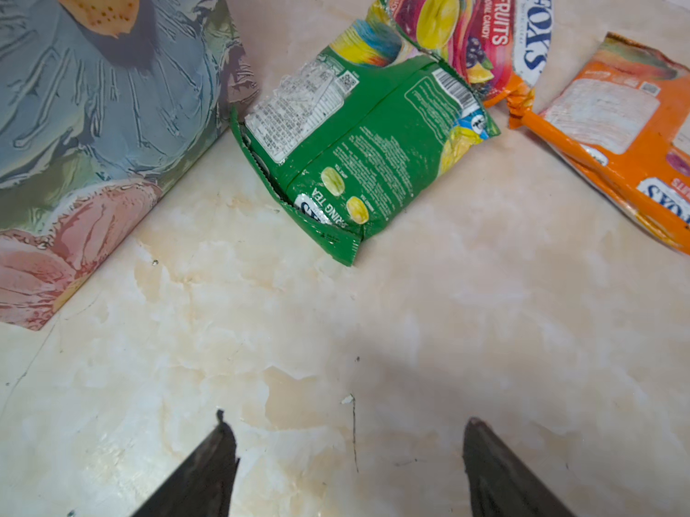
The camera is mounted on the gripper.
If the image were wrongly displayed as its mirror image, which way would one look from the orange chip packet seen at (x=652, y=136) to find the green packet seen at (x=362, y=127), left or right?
right

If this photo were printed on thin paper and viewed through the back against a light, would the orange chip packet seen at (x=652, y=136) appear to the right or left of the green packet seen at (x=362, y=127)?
left

